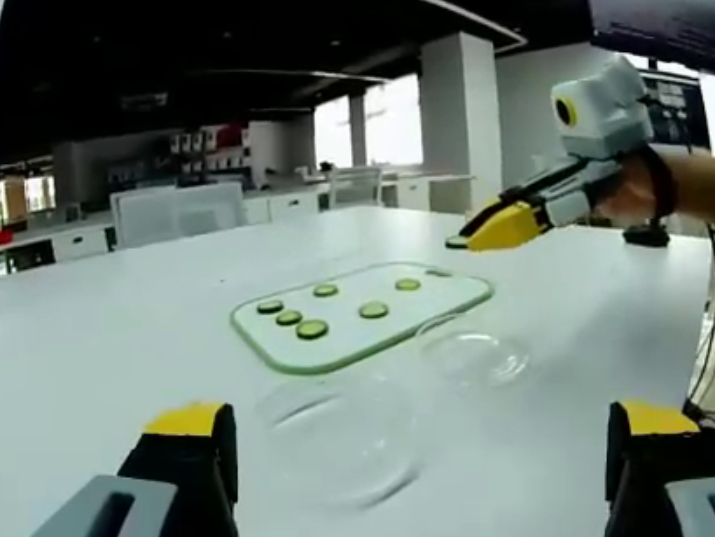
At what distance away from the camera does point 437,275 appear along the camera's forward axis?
50.5 cm

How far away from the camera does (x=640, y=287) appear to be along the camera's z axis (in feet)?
1.197

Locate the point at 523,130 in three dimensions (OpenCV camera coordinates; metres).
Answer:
(2.297, -1.928, 4.551)

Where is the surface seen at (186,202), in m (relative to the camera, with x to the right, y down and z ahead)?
(-0.577, -0.202, 1.125)

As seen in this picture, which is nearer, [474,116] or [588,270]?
[588,270]

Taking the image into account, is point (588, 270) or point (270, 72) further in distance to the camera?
point (270, 72)

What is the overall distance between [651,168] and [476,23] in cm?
462.8

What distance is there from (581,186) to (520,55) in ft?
17.865

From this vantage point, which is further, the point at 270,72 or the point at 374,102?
the point at 374,102

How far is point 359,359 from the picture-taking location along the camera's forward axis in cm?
32.1

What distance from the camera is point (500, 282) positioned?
0.463 m

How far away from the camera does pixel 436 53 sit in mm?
4175

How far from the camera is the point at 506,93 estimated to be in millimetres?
4619

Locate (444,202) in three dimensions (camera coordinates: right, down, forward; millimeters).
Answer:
(1014, -772, 4183)

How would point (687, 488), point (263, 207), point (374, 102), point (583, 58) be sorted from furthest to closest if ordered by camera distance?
point (374, 102), point (583, 58), point (263, 207), point (687, 488)

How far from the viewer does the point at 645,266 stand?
0.429 meters

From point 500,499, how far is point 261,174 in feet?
20.300

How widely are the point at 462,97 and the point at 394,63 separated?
168.0cm

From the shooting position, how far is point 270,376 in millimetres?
301

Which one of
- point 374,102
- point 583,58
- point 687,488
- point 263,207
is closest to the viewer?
point 687,488

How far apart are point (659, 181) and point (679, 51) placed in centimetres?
77.9

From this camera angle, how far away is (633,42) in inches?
22.22

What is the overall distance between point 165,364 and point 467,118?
444.7cm
